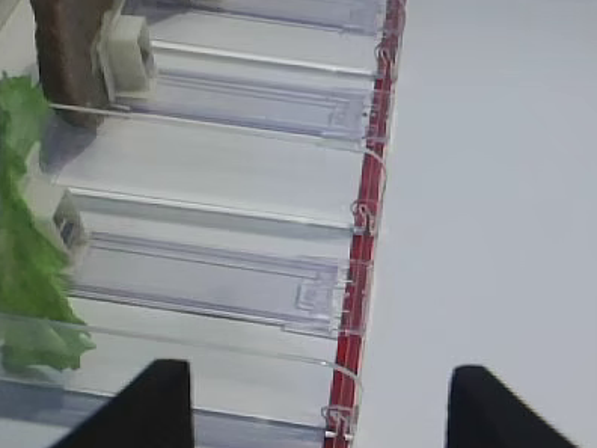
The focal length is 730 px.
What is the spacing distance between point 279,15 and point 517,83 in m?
0.15

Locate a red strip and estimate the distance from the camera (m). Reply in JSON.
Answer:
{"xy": [349, 409], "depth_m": 0.302}

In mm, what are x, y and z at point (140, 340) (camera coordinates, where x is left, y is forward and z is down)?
(68, 322, 51)

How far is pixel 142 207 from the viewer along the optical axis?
0.37m

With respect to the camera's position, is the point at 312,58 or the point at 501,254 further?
the point at 312,58

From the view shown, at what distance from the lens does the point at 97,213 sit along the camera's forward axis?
36.5cm

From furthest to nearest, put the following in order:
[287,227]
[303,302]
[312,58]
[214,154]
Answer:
[312,58] > [214,154] > [287,227] > [303,302]

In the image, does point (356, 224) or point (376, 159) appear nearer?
point (356, 224)

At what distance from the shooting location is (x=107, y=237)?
356 millimetres

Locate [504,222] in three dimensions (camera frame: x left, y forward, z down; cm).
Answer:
(-10.4, 36.7, -0.1)

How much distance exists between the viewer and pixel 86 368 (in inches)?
12.34

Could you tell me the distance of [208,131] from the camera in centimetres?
40.2

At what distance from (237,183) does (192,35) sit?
12.1cm

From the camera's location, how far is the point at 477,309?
1.098ft

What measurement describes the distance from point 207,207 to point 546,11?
10.45 inches

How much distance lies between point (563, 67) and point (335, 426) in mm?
271

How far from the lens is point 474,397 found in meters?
0.10

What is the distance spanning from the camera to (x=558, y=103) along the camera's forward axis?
423 millimetres
